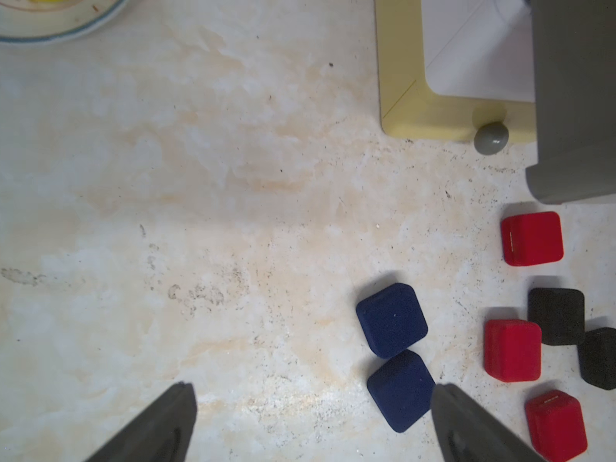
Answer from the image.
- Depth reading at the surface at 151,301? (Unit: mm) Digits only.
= 219
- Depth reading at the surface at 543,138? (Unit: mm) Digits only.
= 130
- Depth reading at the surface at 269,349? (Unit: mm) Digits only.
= 236
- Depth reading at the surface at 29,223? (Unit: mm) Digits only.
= 205
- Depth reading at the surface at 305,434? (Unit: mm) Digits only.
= 237
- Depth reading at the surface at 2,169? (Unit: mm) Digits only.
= 205
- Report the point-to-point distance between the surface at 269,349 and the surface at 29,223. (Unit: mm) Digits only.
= 219
